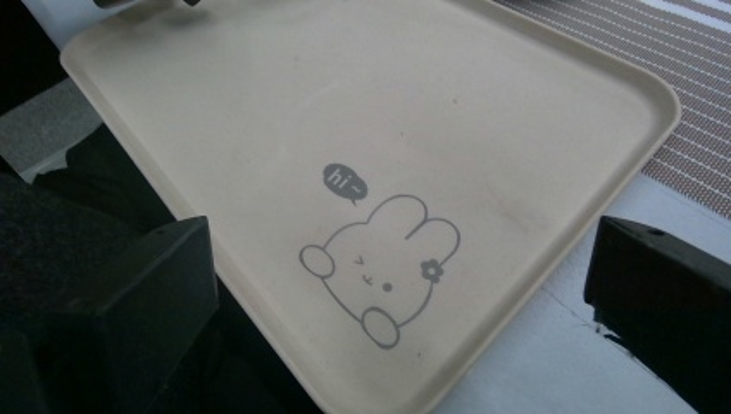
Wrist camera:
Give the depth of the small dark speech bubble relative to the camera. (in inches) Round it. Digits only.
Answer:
9
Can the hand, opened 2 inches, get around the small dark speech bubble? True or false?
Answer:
True.
